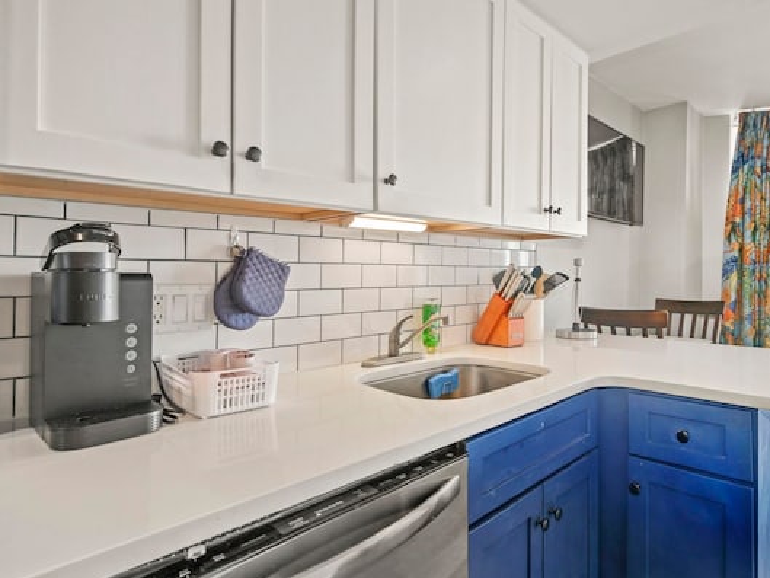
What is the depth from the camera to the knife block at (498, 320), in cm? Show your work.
Edge pixels: (496, 292), (496, 346)
Real span across the line of sight: about 22.3 cm
Span in pixels = 346 - 292 = 54 px
Focal length: about 500 px
Distance from the camera = focal length * real span / span in pixels = 500 * 22.3 / 54 = 206.5 cm
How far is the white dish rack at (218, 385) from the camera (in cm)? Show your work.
Edge pixels: (163, 389), (279, 371)
Real span across the line of sight: about 25.7 cm
Span in pixels = sqrt((279 - 163)^2 + (389 - 371)^2) = 117 px
Distance from the camera = focal length * real span / span in pixels = 500 * 25.7 / 117 = 109.8 cm
